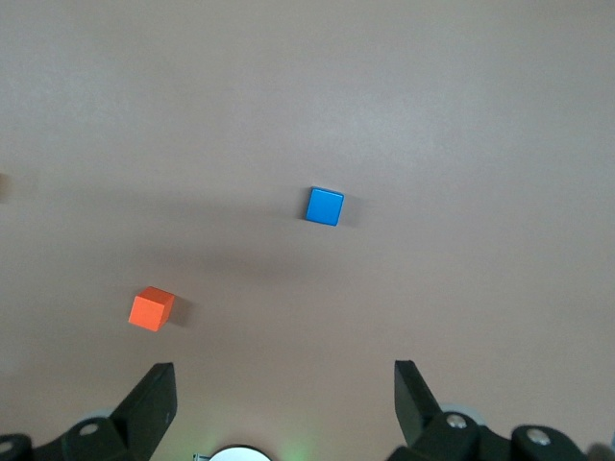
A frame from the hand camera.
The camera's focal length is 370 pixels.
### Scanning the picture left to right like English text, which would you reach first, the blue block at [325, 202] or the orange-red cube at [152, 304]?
the orange-red cube

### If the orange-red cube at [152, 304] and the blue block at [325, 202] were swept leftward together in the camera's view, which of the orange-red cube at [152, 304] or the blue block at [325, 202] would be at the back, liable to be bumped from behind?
the blue block

